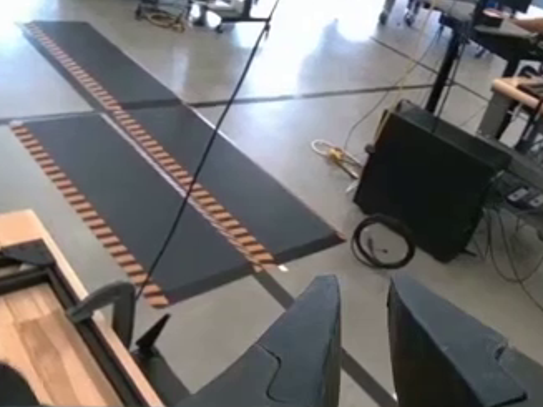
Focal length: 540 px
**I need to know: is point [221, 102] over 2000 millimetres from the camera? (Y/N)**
Y.

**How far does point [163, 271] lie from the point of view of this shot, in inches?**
Roughly 83.7 inches.

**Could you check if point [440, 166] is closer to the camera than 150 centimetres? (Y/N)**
N.

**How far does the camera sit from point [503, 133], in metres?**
Roughly 2.812 metres.

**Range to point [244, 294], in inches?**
Roughly 83.2 inches.

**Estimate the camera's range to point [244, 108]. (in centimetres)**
Roughly 357.3 centimetres.

